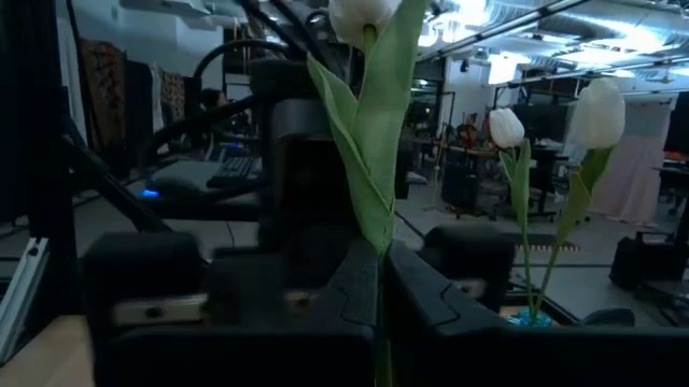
To push the broad green leaf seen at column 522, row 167 off the nearer of the photo's left and right edges, which side of it do I poke, left or right? Left.
Starting from the centre of the picture, which direction leads toward the broad green leaf, right or left? Right.
